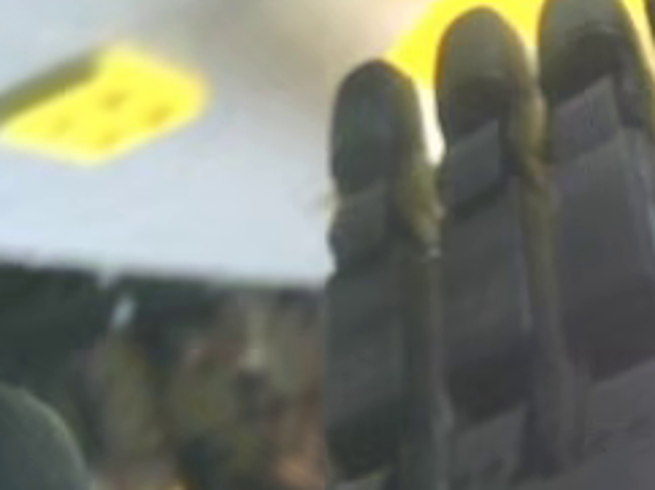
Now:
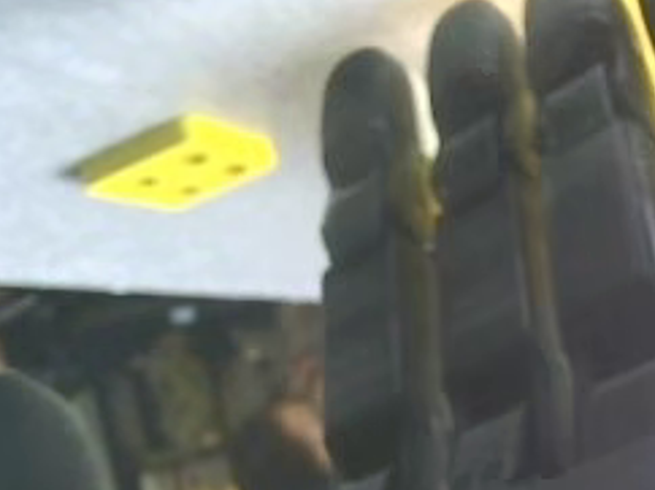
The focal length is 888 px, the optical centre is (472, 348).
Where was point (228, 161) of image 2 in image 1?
[150, 102]
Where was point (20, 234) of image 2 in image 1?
out of view
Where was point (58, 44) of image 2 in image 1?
out of view
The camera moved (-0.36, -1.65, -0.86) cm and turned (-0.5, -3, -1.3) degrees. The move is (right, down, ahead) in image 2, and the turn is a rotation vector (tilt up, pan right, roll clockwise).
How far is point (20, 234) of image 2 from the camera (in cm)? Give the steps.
Match in image 1: out of view, so can't triangulate
Estimated depth ~ 27.2 cm
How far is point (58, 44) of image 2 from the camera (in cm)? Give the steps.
Match in image 1: out of view, so can't triangulate
Estimated depth ~ 18.6 cm
